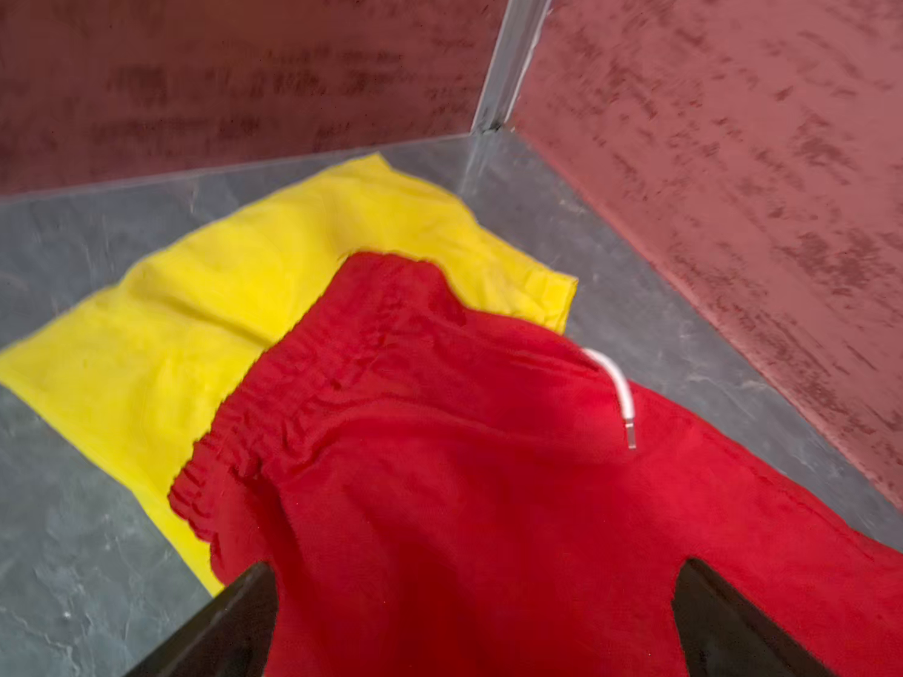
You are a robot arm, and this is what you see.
In the frame, are the jaws right or left of the yellow shorts at (x=223, y=301)? Format: JSON
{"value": "right"}

To place the drawstring at (x=625, y=393) at the yellow shorts at (x=223, y=301), which direction across the image would it travel, left or right? Format: JSON
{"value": "left"}

gripper goes 3.4 inches forward, fingertips past the yellow shorts at (x=223, y=301)? Format: JSON
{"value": false}

Picture the gripper moving 2.9 inches forward the way it points: would its fingertips end up past the drawstring at (x=625, y=393)? Format: JSON
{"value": false}

